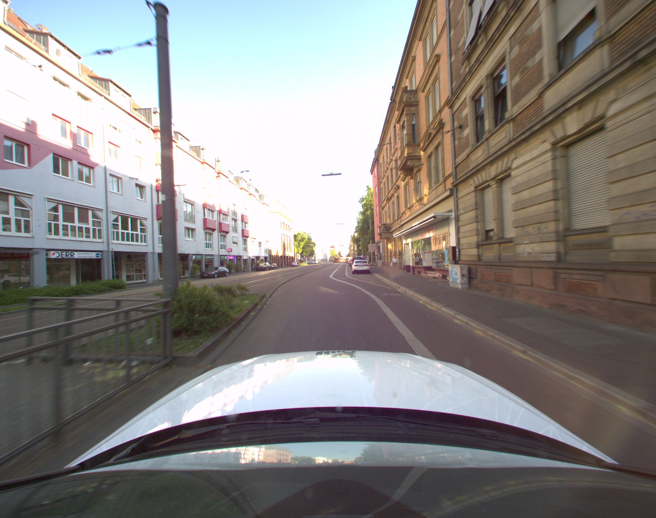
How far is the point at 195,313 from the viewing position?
4.86m

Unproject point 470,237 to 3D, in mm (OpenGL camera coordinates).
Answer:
(5854, 823, -10422)

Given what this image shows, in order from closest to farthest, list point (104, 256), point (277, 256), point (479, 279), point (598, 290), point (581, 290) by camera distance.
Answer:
point (598, 290) → point (581, 290) → point (479, 279) → point (104, 256) → point (277, 256)

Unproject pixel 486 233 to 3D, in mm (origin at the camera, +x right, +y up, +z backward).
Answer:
(6150, 968, -9792)

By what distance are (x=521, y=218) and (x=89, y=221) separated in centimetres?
2695

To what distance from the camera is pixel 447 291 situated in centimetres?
984

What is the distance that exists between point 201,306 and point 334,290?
798 centimetres

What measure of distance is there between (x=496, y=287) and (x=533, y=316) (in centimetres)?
306

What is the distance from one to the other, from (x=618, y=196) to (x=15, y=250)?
29.6 metres

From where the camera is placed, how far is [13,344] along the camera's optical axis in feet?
15.6

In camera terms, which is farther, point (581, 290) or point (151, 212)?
point (151, 212)

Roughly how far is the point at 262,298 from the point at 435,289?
727 centimetres

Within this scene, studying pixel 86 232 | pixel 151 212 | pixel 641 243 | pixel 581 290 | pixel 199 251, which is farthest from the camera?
pixel 199 251

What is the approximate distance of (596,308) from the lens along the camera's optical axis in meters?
5.05

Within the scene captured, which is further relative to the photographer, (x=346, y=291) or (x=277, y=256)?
(x=277, y=256)

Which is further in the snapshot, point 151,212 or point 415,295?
point 151,212

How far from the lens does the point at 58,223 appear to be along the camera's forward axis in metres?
16.8

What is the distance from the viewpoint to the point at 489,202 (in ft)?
31.0

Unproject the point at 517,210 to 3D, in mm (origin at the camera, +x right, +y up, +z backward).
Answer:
(5665, 1411, -7518)

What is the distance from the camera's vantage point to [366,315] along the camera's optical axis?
6685 mm

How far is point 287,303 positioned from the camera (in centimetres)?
892

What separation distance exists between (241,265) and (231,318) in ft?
141

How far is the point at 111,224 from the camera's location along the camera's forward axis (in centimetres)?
2046
